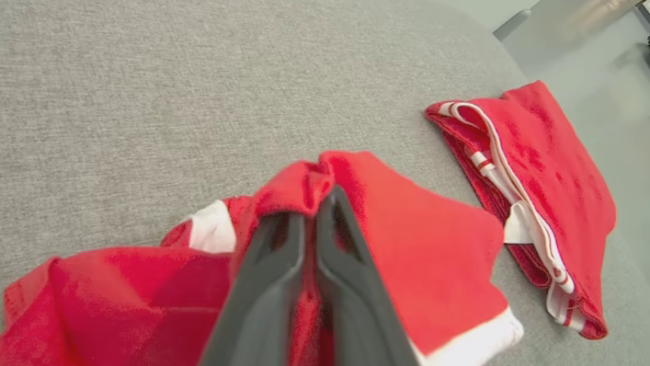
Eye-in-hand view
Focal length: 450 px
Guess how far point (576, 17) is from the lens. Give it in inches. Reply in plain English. Estimated at 118.0in.
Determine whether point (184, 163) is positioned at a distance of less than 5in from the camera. No.
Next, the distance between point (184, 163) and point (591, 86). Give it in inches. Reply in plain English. Just about 115.9in.
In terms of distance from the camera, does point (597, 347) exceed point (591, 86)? No.
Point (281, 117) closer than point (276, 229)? No.
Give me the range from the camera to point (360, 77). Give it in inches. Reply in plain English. 12.6in.
